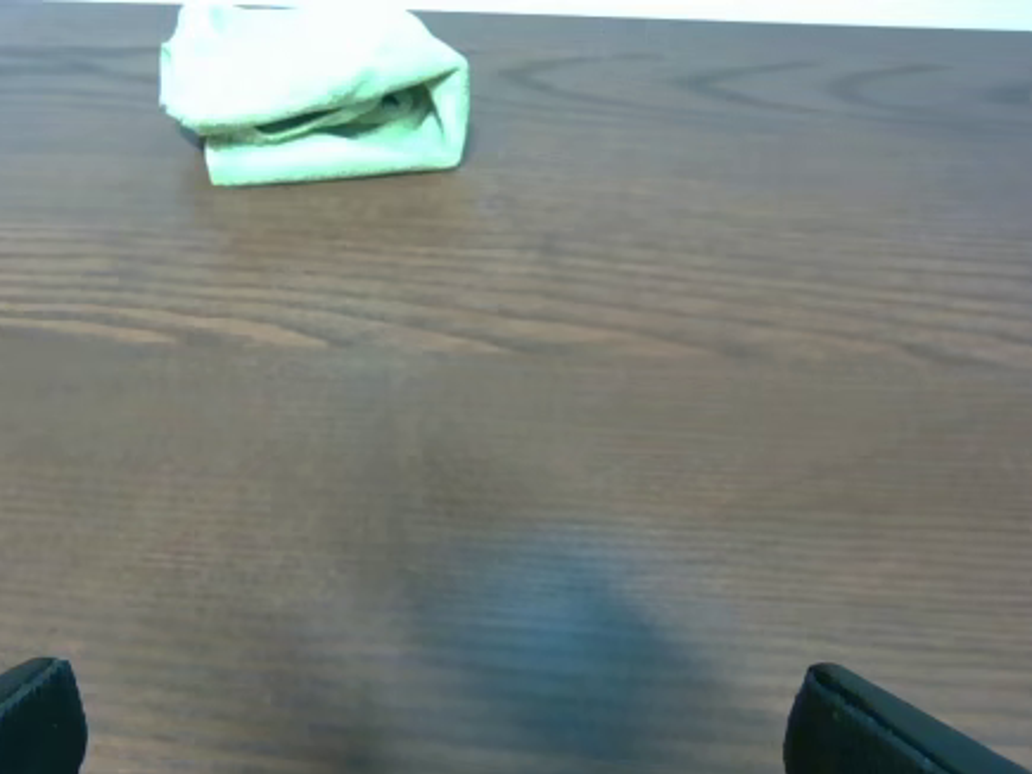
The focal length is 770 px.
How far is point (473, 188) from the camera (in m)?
0.393
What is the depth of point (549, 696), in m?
0.220
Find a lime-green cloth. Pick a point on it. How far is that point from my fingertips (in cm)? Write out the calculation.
Where the fingertips would meet: pixel (419, 701), depth ≈ 9.5 cm
Lime-green cloth: pixel (319, 91), depth ≈ 35.9 cm
Ahead = object depth - fingertip depth = 35.9 - 9.5 = 26.4 cm
Right of the fingertips ≈ -5.0 cm
Down from the fingertips ≈ -19.1 cm
Straight-line distance = sqrt(ahead^2 + right^2 + down^2) = sqrt(26.4^2 + (-5.0)^2 + (-19.1)^2) = 33.0 cm
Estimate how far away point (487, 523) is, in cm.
25.9
